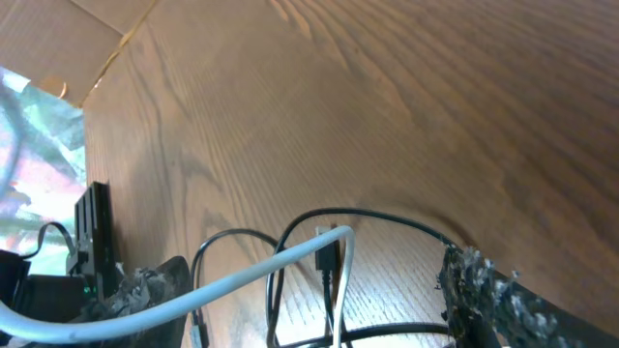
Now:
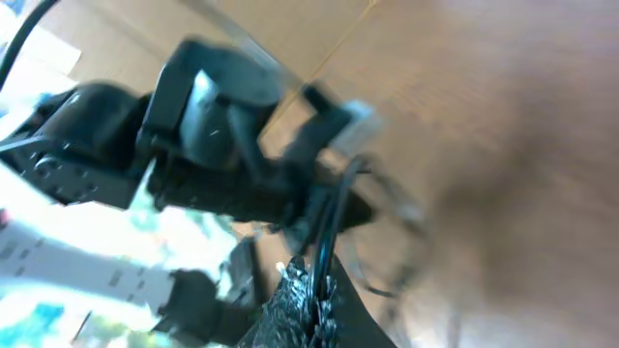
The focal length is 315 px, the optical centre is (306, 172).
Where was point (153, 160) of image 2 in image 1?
moved
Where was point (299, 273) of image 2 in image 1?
on the gripper
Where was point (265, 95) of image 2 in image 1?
moved
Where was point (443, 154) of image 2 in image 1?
[311, 82]
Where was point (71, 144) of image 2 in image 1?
moved
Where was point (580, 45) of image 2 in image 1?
out of view
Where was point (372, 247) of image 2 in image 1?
[225, 204]
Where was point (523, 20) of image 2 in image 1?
out of view
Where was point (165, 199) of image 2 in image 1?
moved
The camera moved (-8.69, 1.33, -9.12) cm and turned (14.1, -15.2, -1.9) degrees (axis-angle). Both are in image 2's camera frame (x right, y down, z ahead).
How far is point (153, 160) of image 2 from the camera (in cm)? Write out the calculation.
In image 1: it moved, so can't triangulate
Estimated depth: about 20.0 cm
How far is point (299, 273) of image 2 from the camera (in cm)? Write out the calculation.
In image 1: it moves with the camera, so can't triangulate
Estimated depth: about 8.2 cm
